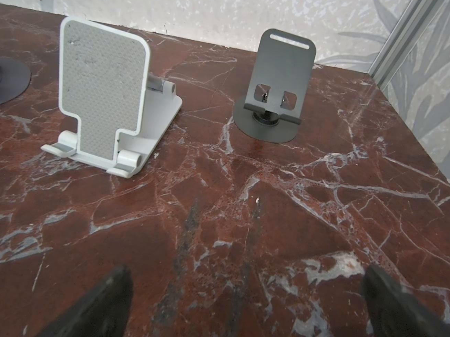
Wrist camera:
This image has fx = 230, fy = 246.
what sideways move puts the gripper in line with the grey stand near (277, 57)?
0.036 meters to the right
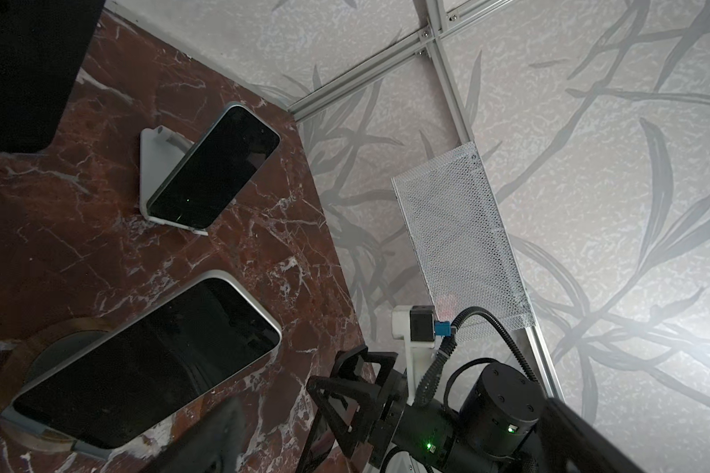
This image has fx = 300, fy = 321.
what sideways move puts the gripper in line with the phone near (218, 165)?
0.184 meters to the left
